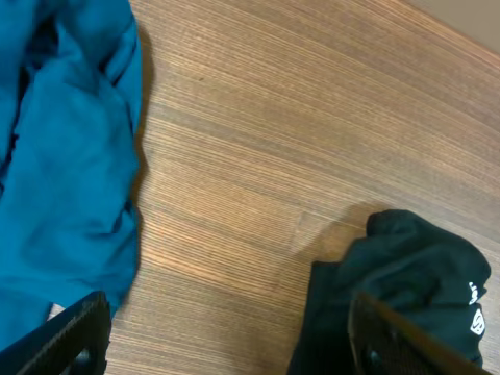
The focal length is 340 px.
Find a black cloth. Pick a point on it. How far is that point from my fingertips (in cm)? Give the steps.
Where the fingertips would meet: pixel (229, 307), depth ≈ 9.5 cm
Black cloth: pixel (414, 265), depth ≈ 32.4 cm
Forward = object depth − fingertip depth = 32.4 − 9.5 = 22.9 cm
Right of the fingertips ≈ 17.6 cm
Down from the fingertips ≈ 4.1 cm
Total distance = √(forward² + right² + down²) = √(22.9² + 17.6² + 4.1²) = 29.2 cm
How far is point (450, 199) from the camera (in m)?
0.398
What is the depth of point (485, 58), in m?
0.425
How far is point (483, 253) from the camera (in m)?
0.404
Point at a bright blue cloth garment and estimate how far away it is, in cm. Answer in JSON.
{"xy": [20, 69], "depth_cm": 24.6}
